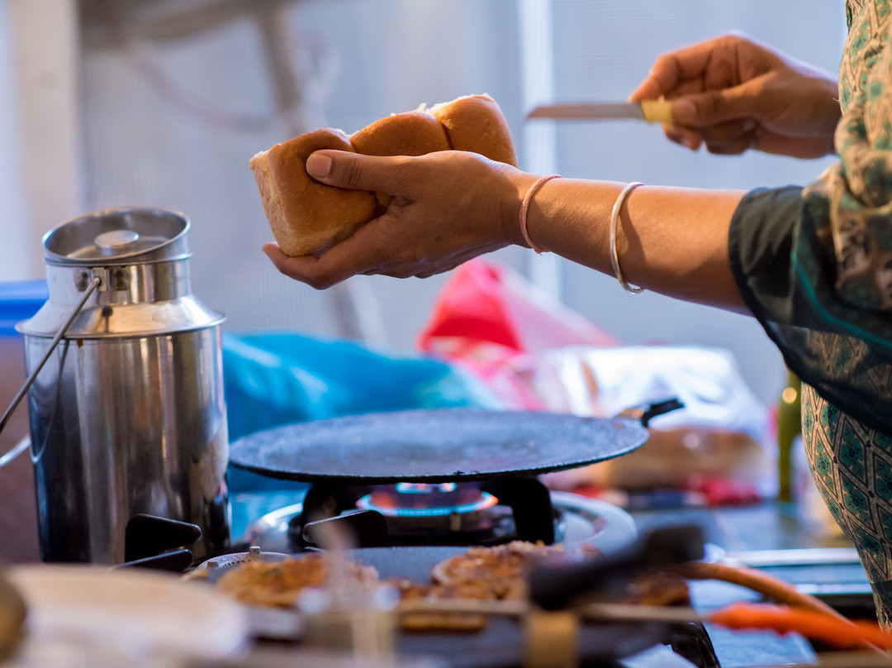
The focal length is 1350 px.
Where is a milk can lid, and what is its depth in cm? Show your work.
Pixel: (119, 237)
Endpoints: (44, 245), (188, 229)
Size in pixels = √((188 - 44)² + (245 - 229)²) = 145 px
Physical size ≈ 10.7 cm
Depth = focal length × physical size / size in pixels = 1350 × 10.7 / 145 = 99.6 cm
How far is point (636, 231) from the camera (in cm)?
84.7
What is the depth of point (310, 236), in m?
1.008
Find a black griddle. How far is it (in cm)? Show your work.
Pixel: (436, 447)
Endpoints: (230, 458), (647, 436)
Size in pixels = √((647 - 230)² + (458 - 436)²) = 418 px
Physical size ≈ 32.8 cm
Depth = focal length × physical size / size in pixels = 1350 × 32.8 / 418 = 105.9 cm
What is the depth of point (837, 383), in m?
0.800
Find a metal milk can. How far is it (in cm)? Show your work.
Pixel: (125, 388)
Endpoints: (120, 211), (122, 559)
Size in pixels = √((122 - 120)² + (559 - 211)²) = 348 px
Physical size ≈ 24.5 cm
Depth = focal length × physical size / size in pixels = 1350 × 24.5 / 348 = 95.0 cm
